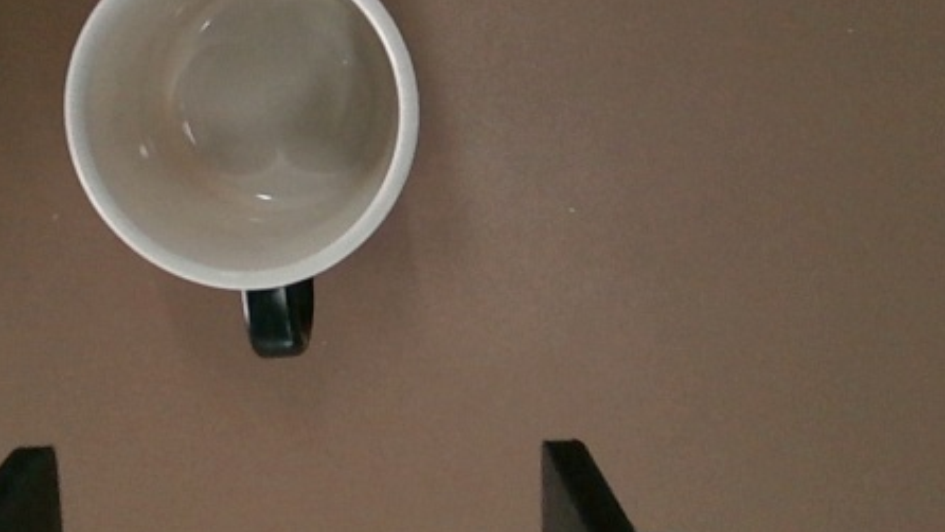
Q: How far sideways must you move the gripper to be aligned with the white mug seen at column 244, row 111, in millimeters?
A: left by 29 millimetres
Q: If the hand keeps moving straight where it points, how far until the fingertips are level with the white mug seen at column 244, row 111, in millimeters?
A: 147 millimetres
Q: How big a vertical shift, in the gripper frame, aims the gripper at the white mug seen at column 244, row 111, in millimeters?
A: up by 60 millimetres
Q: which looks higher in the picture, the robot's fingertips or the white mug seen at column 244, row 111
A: the white mug seen at column 244, row 111
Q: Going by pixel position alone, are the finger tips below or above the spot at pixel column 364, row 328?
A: below
